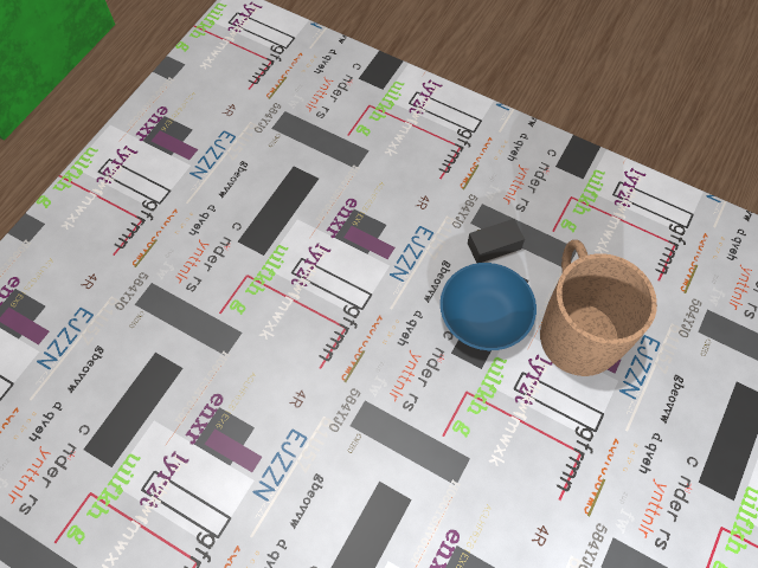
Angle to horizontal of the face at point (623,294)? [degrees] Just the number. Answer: 89
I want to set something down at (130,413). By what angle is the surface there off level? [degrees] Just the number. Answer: 0
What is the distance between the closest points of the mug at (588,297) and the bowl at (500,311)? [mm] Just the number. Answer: 8
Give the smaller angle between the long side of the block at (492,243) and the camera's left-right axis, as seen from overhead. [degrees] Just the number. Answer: 20
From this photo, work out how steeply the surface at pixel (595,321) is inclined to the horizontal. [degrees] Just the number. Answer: 0
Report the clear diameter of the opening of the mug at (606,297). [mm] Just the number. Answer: 88
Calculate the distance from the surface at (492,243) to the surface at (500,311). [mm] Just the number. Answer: 80
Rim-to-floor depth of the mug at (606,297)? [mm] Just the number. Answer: 104
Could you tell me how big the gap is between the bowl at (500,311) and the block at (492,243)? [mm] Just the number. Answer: 12
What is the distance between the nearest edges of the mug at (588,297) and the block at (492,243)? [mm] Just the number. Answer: 51
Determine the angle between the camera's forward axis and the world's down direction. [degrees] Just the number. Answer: 26
